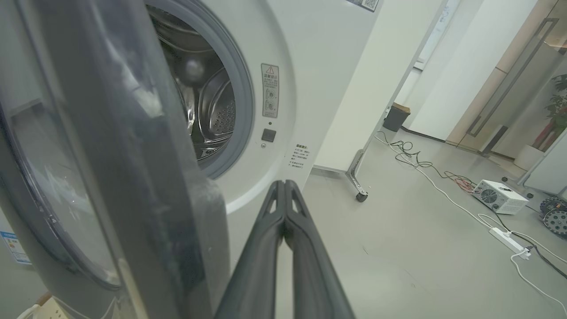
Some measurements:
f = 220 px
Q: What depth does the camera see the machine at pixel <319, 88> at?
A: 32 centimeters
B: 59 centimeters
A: A
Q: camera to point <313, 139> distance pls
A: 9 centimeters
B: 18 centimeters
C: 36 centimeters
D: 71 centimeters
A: C
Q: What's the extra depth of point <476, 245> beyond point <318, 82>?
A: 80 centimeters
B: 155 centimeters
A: A
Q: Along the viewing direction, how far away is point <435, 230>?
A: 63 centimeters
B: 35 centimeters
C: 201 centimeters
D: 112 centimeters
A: D
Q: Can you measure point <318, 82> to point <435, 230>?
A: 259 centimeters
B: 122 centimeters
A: B
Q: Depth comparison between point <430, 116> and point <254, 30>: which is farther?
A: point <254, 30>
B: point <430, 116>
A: B
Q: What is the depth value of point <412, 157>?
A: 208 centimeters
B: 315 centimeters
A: A
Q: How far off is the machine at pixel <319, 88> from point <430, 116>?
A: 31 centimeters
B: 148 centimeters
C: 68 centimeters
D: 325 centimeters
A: D
